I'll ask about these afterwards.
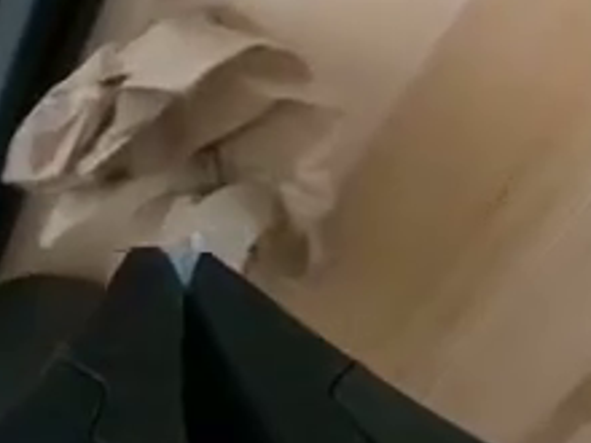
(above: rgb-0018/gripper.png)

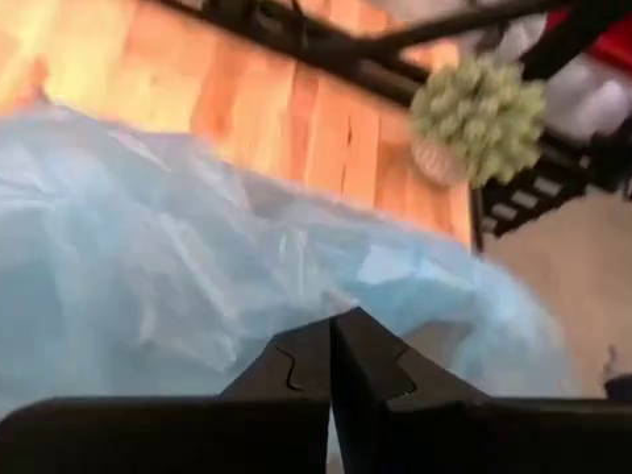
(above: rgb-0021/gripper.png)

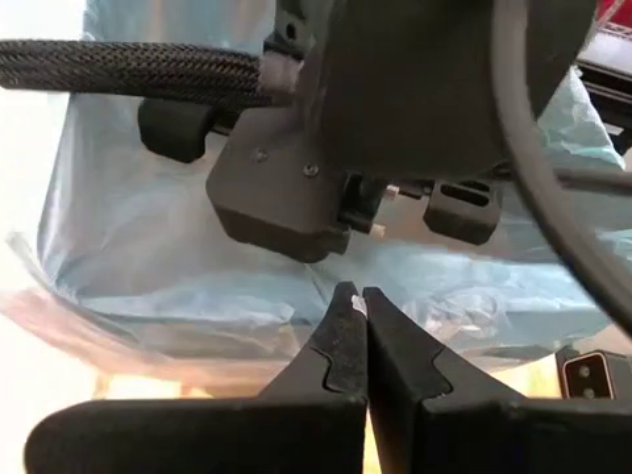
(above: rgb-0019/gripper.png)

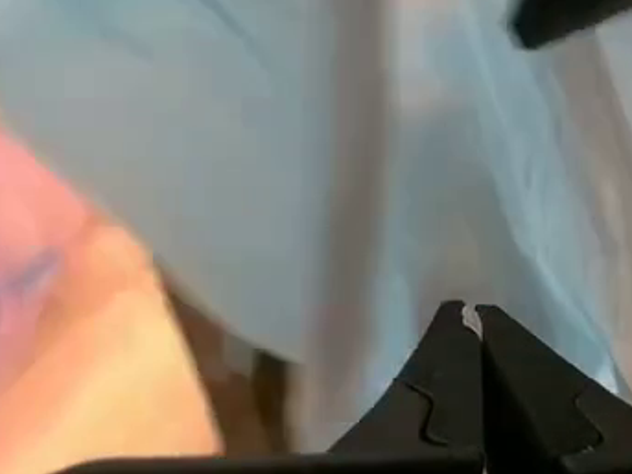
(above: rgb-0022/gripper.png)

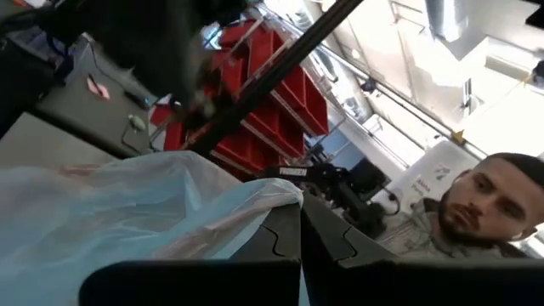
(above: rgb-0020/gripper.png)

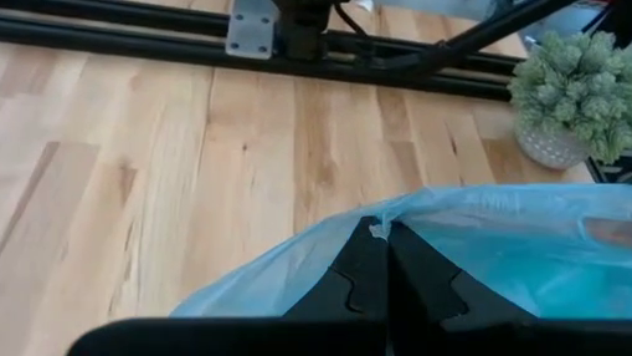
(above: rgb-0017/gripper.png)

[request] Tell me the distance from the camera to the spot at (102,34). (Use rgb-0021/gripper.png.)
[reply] 444 mm.
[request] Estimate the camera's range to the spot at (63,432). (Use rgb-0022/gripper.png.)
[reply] 410 mm.
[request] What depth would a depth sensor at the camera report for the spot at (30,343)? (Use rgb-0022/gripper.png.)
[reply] 429 mm.
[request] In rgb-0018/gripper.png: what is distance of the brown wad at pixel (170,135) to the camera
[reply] 128 mm.
